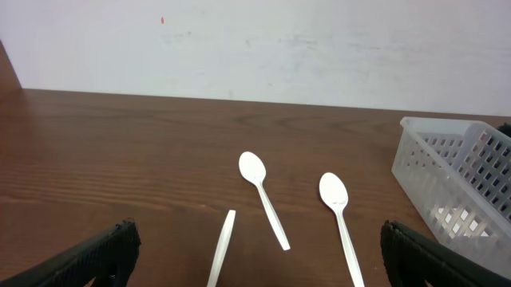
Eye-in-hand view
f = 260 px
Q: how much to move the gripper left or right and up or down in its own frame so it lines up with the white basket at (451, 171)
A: right 20.5 cm and down 7.3 cm
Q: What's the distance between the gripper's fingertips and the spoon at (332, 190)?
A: 28.1 cm
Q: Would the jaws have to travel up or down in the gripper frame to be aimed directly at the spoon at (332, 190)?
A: down
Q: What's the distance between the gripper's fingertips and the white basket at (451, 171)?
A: 27.1 cm
